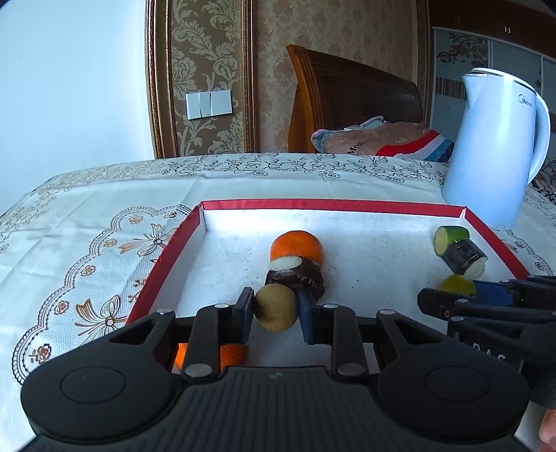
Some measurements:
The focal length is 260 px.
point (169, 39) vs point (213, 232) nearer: point (213, 232)
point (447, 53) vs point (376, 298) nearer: point (376, 298)
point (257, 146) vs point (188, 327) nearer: point (188, 327)
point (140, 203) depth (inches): 13.4
